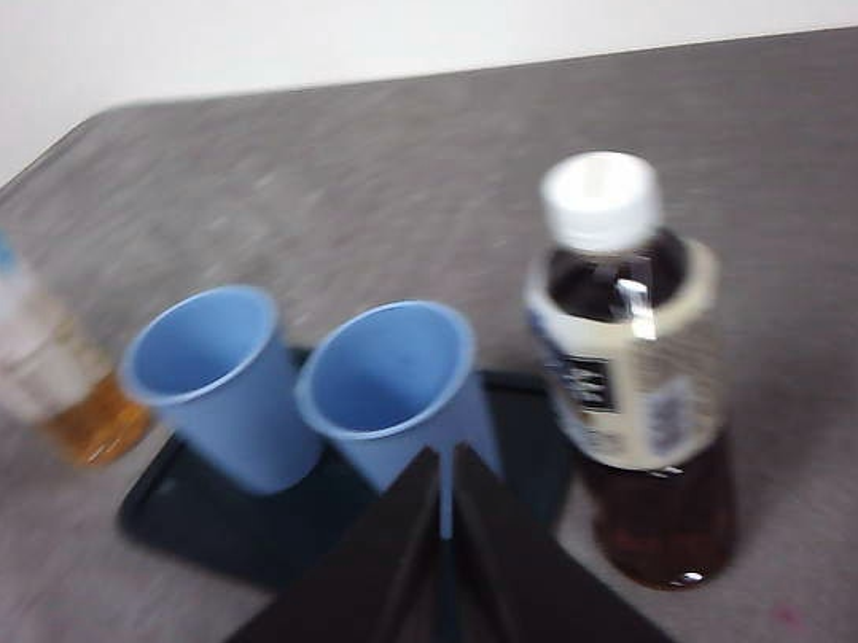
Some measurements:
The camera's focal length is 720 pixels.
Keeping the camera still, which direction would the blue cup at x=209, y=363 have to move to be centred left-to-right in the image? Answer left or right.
Right

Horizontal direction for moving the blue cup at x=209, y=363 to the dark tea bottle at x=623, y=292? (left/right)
Right

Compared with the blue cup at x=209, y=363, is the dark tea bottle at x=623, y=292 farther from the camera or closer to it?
Closer

